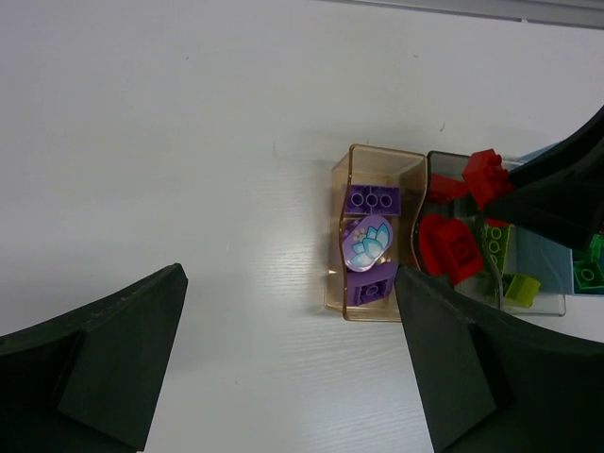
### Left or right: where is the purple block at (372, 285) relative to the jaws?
right

